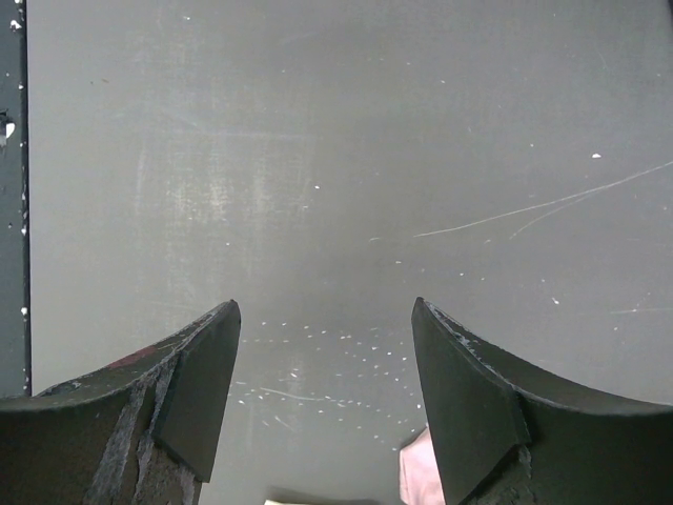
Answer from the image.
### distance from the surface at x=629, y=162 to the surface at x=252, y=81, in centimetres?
28.6 centimetres

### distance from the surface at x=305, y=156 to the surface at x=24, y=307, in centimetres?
21.5 centimetres

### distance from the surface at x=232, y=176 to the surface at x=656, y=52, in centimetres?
32.9 centimetres

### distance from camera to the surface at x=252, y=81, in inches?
11.1 inches

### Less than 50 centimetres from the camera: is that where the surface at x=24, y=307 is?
yes

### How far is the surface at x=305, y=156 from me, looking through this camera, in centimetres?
28.8 centimetres

